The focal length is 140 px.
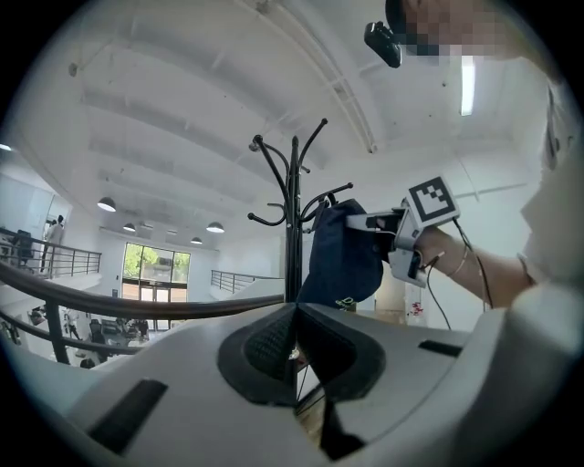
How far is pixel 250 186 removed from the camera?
3.835 meters

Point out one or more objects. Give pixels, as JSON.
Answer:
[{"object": "white beamed ceiling", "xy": [182, 109]}]

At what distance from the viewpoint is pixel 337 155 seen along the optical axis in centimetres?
279.9

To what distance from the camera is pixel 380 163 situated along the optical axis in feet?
7.687

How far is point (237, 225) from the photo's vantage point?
213.87 inches

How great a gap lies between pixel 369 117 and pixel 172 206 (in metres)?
6.038

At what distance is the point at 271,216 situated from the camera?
414.8 centimetres

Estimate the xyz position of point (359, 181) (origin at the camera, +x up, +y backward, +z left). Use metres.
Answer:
(1.062, -2.598, -1.370)

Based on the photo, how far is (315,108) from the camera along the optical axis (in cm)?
180.3

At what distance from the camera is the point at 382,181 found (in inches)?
90.59

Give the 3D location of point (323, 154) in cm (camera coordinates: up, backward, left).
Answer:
(176.6, -280.9, -68.6)

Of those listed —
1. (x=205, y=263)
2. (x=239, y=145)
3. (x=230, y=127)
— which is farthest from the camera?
(x=205, y=263)

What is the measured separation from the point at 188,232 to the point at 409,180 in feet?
24.354

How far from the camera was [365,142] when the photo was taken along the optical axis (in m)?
2.142

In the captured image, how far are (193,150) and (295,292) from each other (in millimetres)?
3688

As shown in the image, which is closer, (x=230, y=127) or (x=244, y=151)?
(x=230, y=127)

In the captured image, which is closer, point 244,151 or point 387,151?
point 387,151

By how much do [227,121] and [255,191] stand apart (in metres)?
2.222
